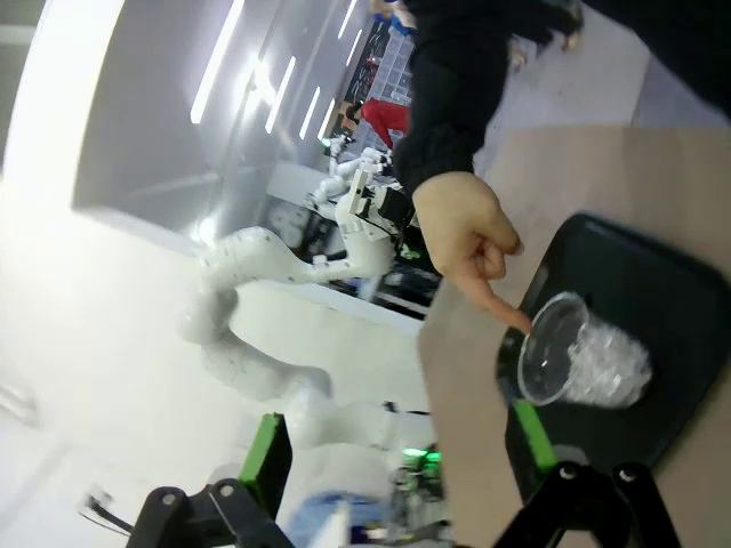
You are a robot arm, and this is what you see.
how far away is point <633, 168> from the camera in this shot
About 40.1 cm.

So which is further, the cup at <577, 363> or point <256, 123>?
Point <256, 123>.

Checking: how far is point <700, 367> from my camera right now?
About 24.3 cm.

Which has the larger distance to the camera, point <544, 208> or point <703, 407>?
Point <544, 208>.

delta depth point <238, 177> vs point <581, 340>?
About 442.4 cm.

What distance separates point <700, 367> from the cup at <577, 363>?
About 11.4 cm.

